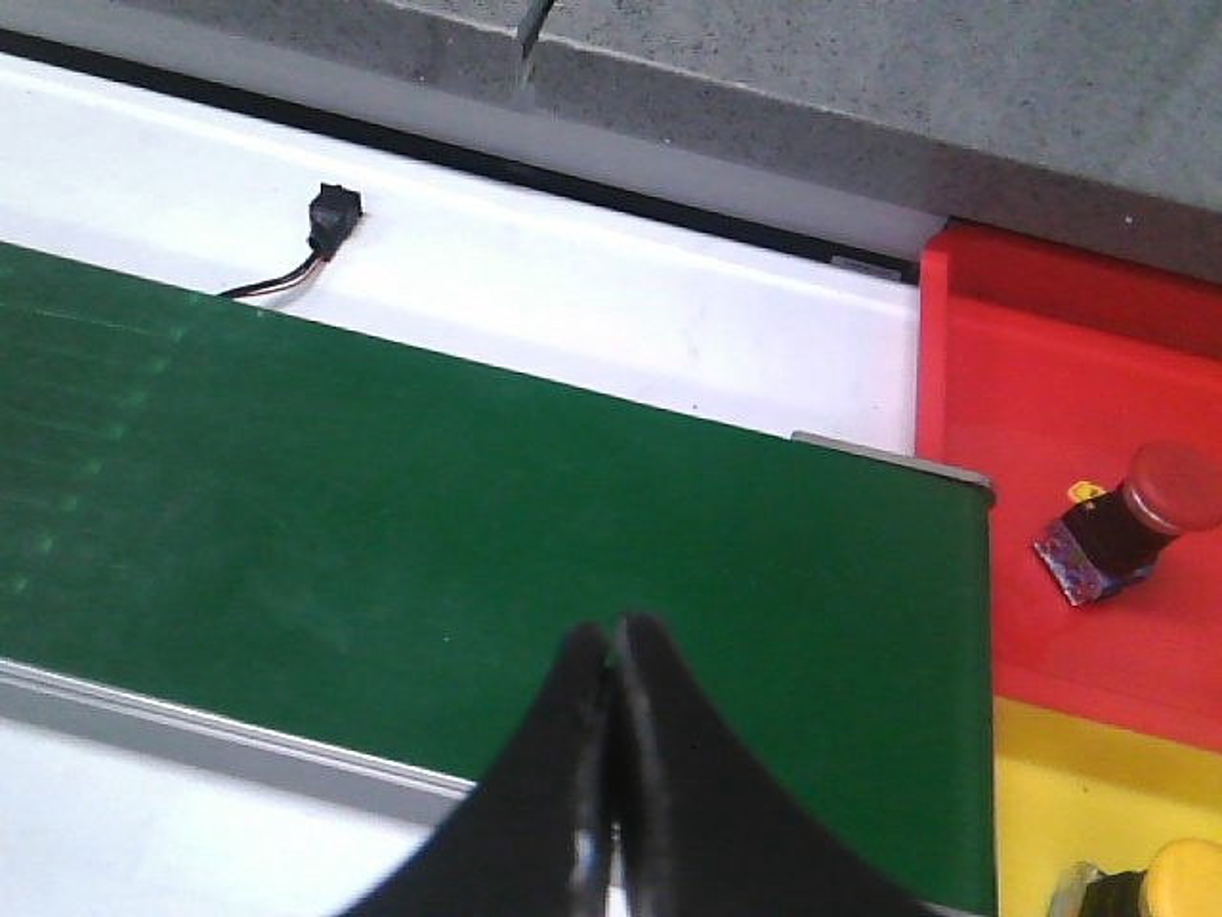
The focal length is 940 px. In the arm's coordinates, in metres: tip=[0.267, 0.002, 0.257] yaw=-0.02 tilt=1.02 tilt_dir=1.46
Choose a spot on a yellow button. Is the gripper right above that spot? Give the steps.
Yellow button: pixel (1167, 881)
Spot straight below the gripper: below the image
Gap right in the image ≈ 0.179 m
Gap up in the image ≈ 0.017 m
Image right, in the arm's axes = (cos(yaw), sin(yaw)) = (cos(-0.02), sin(-0.02)) = (1.000, -0.020)
Image up, in the arm's axes = (-sin(yaw), cos(yaw)) = (0.020, 1.000)
Move = gap right × image right + gap up × image up = 0.179 × (1.000, -0.020) + 0.017 × (0.020, 1.000) = (0.179, 0.013) m
Target = tip + move = (0.267, 0.002) + (0.179, 0.013) = (0.446, 0.015) m
Length of the move = √(0.179² + 0.013²) = 0.179 m
Lined up (within 0.02 m)? 0.179 ≥ 0.02, so no
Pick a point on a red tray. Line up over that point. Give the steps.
Red tray: pixel (1032, 383)
Spot straight below the gripper: below the image
Gap right in the image ≈ 0.241 m
Gap up in the image ≈ 0.263 m
Image right, in the arm's axes = (cos(yaw), sin(yaw)) = (cos(-0.02), sin(-0.02)) = (1.000, -0.020)
Image up, in the arm's axes = (-sin(yaw), cos(yaw)) = (0.020, 1.000)
Move = gap right × image right + gap up × image up = 0.241 × (1.000, -0.020) + 0.263 × (0.020, 1.000) = (0.246, 0.258) m
Target = tip + move = (0.267, 0.002) + (0.246, 0.258) = (0.513, 0.260) m
Length of the move = √(0.246² + 0.258²) = 0.356 m
Lined up to begin with (within 0.02 m)? 0.356 ≥ 0.02, so no
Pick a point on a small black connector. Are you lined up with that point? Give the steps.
Small black connector: pixel (333, 207)
Spot straight below the gripper: below the image
Gap right in the image ≈ -0.114 m
Gap up in the image ≈ 0.333 m
Image right, in the arm's axes = (cos(yaw), sin(yaw)) = (cos(-0.02), sin(-0.02)) = (1.000, -0.020)
Image up, in the arm's axes = (-sin(yaw), cos(yaw)) = (0.020, 1.000)
Move = gap right × image right + gap up × image up = -0.114 × (1.000, -0.020) + 0.333 × (0.020, 1.000) = (-0.107, 0.335) m
Target = tip + move = (0.267, 0.002) + (-0.107, 0.335) = (0.160, 0.337) m
Length of the move = √((-0.107)² + 0.335²) = 0.352 m
Lined up (within 0.02 m)? 0.352 ≥ 0.02, so no
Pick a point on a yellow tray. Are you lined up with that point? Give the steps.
Yellow tray: pixel (1089, 784)
Spot straight below the gripper: below the image
Gap right in the image ≈ 0.208 m
Gap up in the image ≈ 0.067 m
Image right, in the arm's axes = (cos(yaw), sin(yaw)) = (cos(-0.02), sin(-0.02)) = (1.000, -0.020)
Image up, in the arm's axes = (-sin(yaw), cos(yaw)) = (0.020, 1.000)
Move = gap right × image right + gap up × image up = 0.208 × (1.000, -0.020) + 0.067 × (0.020, 1.000) = (0.209, 0.063) m
Target = tip + move = (0.267, 0.002) + (0.209, 0.063) = (0.476, 0.065) m
Length of the move = √(0.209² + 0.063²) = 0.218 m
Lined up (within 0.02 m)? 0.218 ≥ 0.02, so no
